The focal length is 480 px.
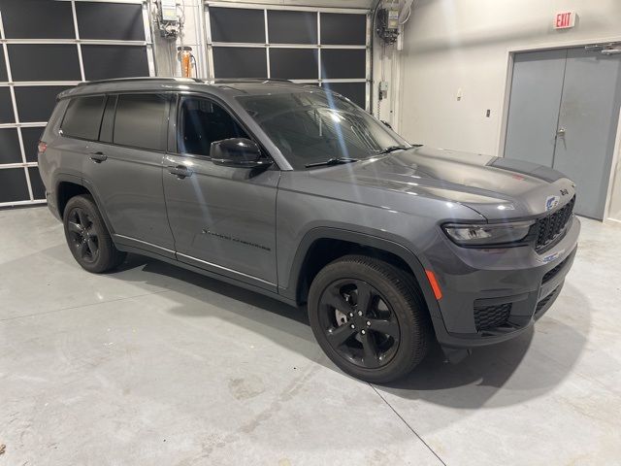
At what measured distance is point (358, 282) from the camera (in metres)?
2.73

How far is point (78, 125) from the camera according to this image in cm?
448

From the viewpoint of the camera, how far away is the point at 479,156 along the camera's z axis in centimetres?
355

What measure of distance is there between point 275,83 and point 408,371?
2.54m

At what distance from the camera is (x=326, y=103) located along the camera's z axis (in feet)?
12.5

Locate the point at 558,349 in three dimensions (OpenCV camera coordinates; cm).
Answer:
(167, 78, 323)

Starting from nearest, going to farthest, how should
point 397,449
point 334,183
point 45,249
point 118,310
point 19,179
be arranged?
1. point 397,449
2. point 334,183
3. point 118,310
4. point 45,249
5. point 19,179

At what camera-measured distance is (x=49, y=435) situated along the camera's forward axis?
8.13 ft

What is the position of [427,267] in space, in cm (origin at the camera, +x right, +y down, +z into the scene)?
(59, 17, 241)

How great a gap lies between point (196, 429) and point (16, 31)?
7412 millimetres

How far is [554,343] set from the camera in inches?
130

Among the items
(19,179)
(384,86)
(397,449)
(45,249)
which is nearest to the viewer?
(397,449)

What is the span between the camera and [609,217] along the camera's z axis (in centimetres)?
638

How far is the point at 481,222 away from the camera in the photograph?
7.73 ft

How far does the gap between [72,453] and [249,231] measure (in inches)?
62.1

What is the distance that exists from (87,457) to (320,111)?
2.68 metres

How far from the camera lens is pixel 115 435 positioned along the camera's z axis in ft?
8.09

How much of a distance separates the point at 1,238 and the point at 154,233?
3.42 m

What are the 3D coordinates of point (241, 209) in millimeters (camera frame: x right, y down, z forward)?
(-462, -158, 3189)

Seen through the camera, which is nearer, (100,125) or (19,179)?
(100,125)

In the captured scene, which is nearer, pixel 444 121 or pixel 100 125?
pixel 100 125

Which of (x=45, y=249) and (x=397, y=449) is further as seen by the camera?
(x=45, y=249)

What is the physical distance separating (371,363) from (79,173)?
3165 mm
